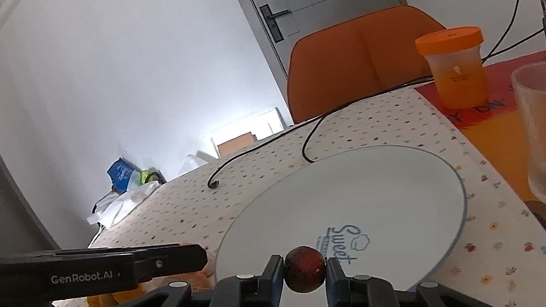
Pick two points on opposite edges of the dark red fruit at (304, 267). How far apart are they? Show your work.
True span ≈ 2.0 cm
Opposite edges: (304, 246), (304, 292)
Apparent span = 292 − 246 = 46 px
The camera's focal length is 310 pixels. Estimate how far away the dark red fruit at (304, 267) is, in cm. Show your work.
Distance = focal length × true span / apparent span = 310 × 2.0 / 46 = 13.5 cm
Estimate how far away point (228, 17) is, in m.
1.555
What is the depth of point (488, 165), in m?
0.260
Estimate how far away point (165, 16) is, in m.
1.520
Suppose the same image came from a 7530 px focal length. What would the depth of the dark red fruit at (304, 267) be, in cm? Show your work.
Distance = focal length × true span / apparent span = 7530 × 2.0 / 46 = 327.4 cm
